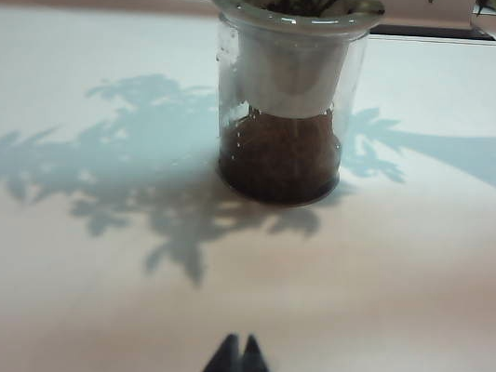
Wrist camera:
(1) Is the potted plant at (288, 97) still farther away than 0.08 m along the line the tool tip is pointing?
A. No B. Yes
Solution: B. Yes
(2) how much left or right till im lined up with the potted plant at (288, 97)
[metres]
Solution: 0.011 m right.
